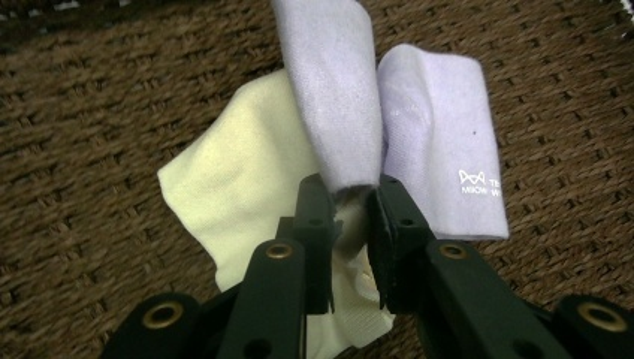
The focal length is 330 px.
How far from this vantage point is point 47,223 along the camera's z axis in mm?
129

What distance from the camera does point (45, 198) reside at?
0.131 meters

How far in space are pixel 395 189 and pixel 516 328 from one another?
48 millimetres

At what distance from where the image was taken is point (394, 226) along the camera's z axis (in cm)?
7.7

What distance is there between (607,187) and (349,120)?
16.7cm

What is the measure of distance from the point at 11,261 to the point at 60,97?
69 mm

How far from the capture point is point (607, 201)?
0.561ft

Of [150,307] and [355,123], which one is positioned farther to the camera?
[355,123]

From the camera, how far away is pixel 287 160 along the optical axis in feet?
0.370

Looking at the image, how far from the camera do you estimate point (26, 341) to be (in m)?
0.122

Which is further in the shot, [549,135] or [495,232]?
[549,135]

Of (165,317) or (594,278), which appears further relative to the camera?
(594,278)

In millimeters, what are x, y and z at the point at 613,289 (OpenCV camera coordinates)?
(149, 55, 162)

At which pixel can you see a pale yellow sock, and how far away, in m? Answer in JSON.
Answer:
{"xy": [231, 180], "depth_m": 0.115}

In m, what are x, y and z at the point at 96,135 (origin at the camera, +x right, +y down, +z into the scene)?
(-0.095, -0.019, 0.138)

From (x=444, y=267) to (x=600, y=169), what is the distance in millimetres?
165

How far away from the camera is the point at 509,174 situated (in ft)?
0.541

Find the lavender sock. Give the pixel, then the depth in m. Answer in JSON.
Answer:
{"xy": [337, 96], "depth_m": 0.092}

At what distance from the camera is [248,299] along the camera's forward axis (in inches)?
2.27
